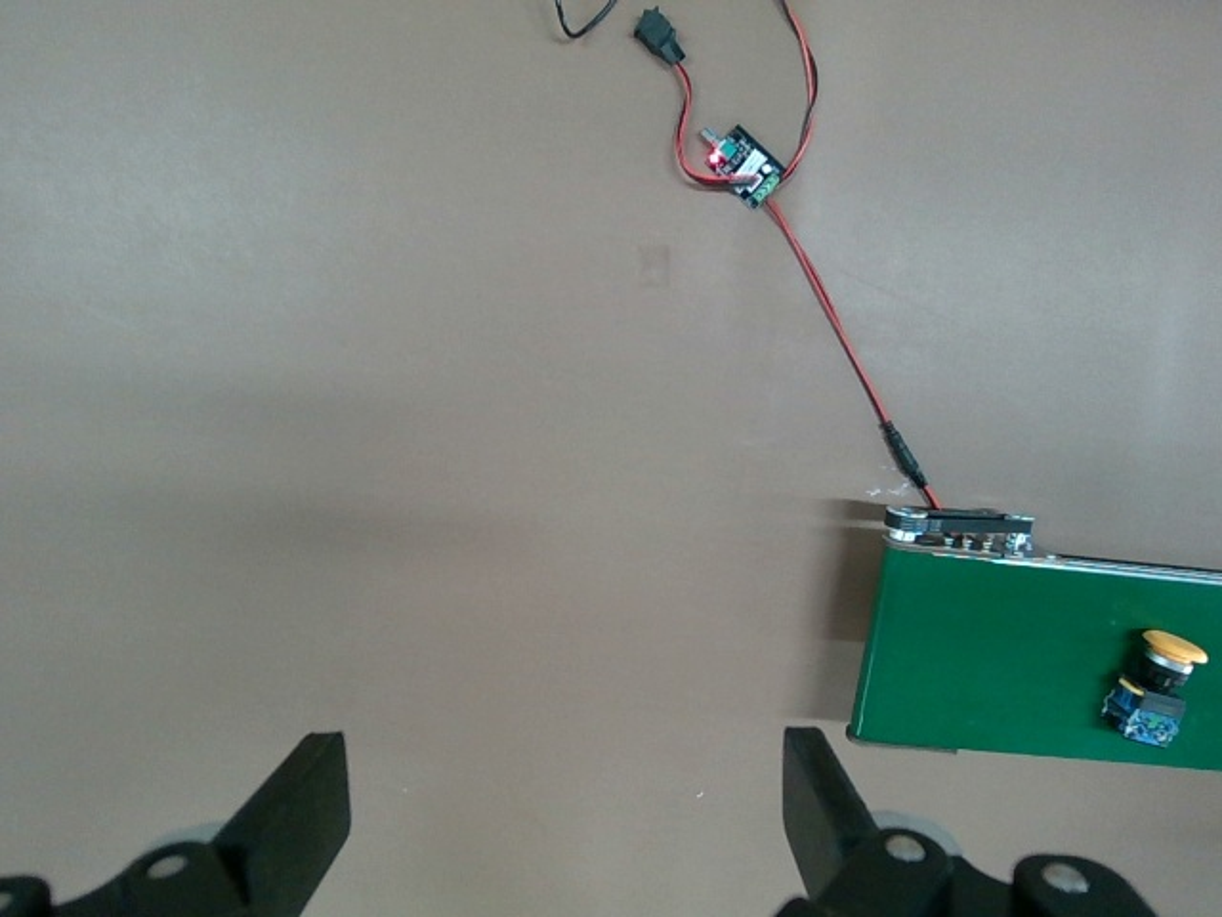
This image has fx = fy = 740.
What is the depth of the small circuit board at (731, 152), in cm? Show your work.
Real size: about 6.4 cm
Opposite edges: (708, 128), (771, 192)
Apparent size = sqrt((771 - 708)^2 + (192 - 128)^2) = 90 px
Distance from the camera = focal length * real size / apparent size = 740 * 6.4 / 90 = 52.6 cm
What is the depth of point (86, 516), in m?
0.567
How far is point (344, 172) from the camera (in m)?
0.525
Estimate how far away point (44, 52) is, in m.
0.504
